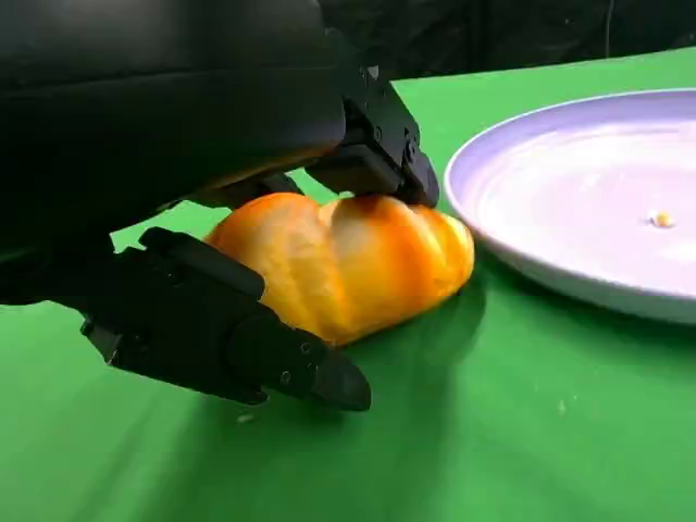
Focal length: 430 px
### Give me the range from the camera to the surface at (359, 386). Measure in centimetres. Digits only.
12.1

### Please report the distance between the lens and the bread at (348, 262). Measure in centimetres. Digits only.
13.7

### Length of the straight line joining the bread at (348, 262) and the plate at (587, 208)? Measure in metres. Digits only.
0.136

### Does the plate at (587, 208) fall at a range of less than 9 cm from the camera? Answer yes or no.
no

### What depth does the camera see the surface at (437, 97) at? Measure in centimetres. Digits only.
42.9

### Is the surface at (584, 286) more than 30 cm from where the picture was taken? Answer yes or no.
no

